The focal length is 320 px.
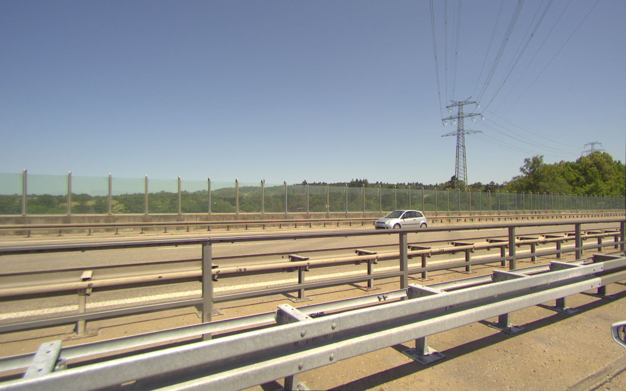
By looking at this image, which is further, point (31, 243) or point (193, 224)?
point (193, 224)

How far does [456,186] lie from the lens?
3736 centimetres

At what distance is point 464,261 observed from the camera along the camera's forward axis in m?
7.80

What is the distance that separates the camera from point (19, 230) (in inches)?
693

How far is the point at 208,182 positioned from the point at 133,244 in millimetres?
10375

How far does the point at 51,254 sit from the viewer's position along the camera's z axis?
33.0ft

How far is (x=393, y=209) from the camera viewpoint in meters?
31.7

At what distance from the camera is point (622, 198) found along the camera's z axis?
63976 mm

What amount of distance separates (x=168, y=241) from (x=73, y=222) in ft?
27.1

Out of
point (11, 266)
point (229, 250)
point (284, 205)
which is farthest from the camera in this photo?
point (284, 205)

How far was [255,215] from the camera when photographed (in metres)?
24.5

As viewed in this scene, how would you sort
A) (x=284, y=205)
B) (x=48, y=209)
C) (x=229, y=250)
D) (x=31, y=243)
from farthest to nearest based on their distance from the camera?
1. (x=284, y=205)
2. (x=48, y=209)
3. (x=31, y=243)
4. (x=229, y=250)

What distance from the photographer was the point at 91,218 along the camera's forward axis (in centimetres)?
1927

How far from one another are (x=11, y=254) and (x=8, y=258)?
972 millimetres

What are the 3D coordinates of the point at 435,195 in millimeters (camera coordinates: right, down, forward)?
(13173, -231, 35207)

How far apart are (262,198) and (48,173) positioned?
1307 centimetres

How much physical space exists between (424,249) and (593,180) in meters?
97.2

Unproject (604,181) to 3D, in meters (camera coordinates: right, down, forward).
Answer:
(71.39, -3.98, 79.36)

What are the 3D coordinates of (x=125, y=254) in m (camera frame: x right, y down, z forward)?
(-5.93, 1.70, 10.00)

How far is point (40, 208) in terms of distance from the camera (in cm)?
1823

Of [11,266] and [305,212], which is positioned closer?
[11,266]

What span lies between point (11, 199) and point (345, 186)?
22.6 metres

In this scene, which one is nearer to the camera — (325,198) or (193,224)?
(193,224)
